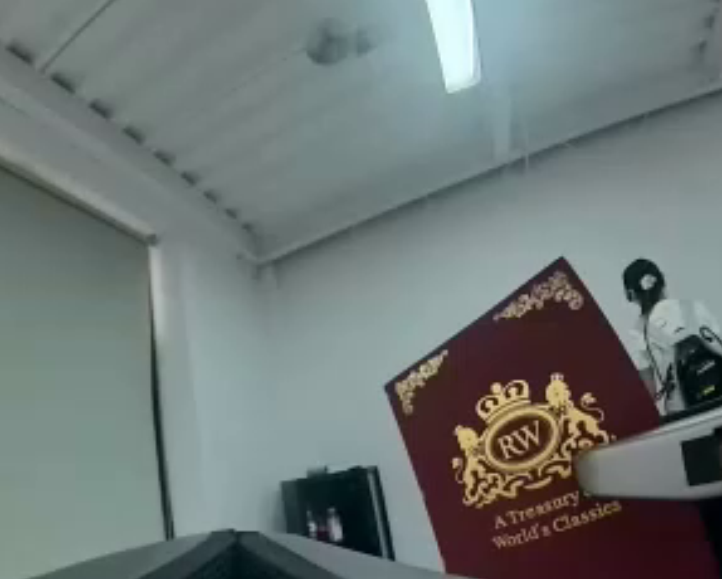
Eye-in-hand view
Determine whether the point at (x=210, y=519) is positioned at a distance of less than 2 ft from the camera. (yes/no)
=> no
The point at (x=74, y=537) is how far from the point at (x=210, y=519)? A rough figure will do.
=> 2 ft
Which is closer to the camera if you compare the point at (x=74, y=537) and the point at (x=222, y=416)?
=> the point at (x=74, y=537)
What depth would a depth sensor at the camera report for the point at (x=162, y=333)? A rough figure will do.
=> 6 ft
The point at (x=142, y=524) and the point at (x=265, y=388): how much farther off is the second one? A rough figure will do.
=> 4 ft
